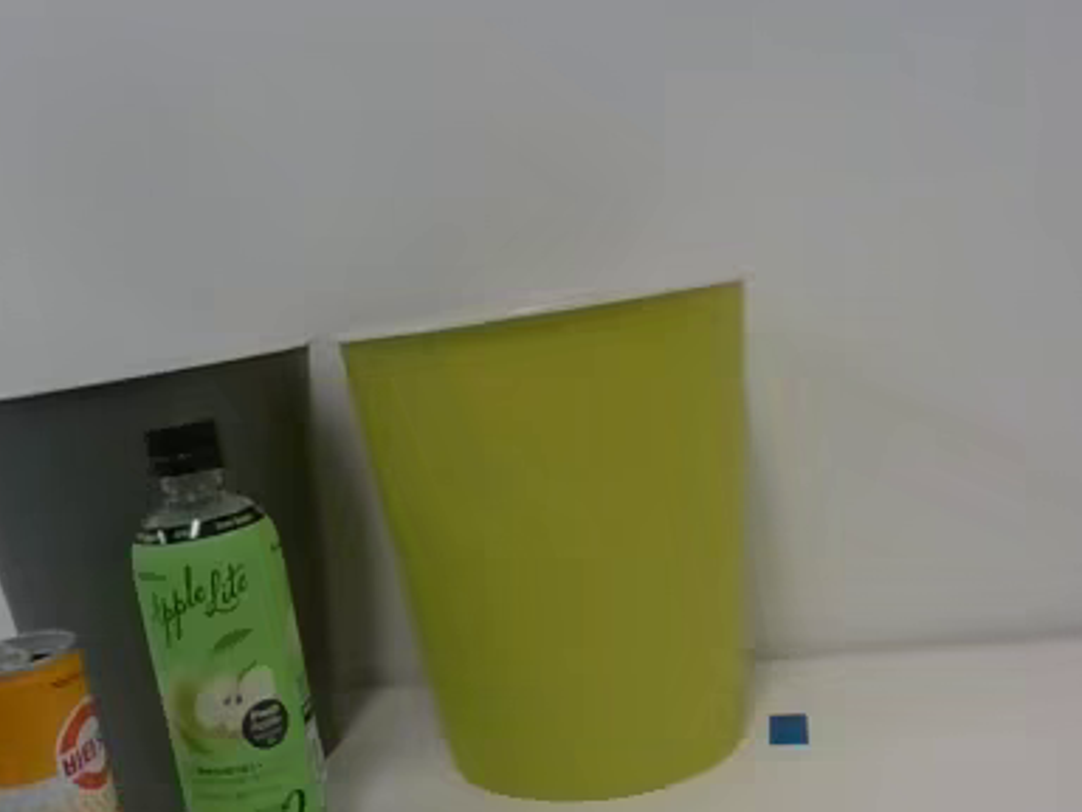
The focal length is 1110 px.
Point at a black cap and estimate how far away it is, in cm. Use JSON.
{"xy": [198, 441], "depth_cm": 45.5}
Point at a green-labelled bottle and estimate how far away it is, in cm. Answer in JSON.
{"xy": [212, 587], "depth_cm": 44.9}
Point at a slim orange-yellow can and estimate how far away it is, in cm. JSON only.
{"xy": [29, 731], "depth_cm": 41.3}
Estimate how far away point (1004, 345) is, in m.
0.585
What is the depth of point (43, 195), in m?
0.652
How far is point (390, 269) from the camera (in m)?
0.635
